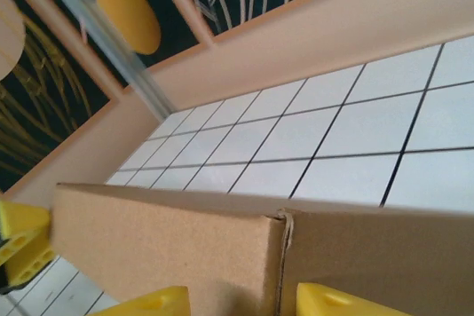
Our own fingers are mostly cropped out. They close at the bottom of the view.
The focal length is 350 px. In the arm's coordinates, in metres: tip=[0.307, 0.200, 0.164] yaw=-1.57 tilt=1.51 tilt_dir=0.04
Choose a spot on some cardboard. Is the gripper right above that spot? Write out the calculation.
Cardboard: at (241, 250)
Spot straight below the gripper: (243, 304)
Error right in the image ~ 0.004 m
Error up in the image ~ 0.011 m
Image right, in the arm's axes = (cos(yaw), sin(yaw)) = (cos(-1.57), sin(-1.57)) = (0.001, -1.000)
Image up, in the arm's axes = (-sin(yaw), cos(yaw)) = (1.000, 0.001)
Move = error right * image right + error up * image up = 0.004 * (0.001, -1.000) + 0.011 * (1.000, 0.001) = (0.011, -0.004) m
New position = tip + move = (0.307, 0.200) + (0.011, -0.004) = (0.318, 0.196) m
Length of the move = sqrt(0.011**2 + (-0.004)**2) = 0.012 m
Lined up (within 0.02 m)? 0.012 < 0.02, so yes
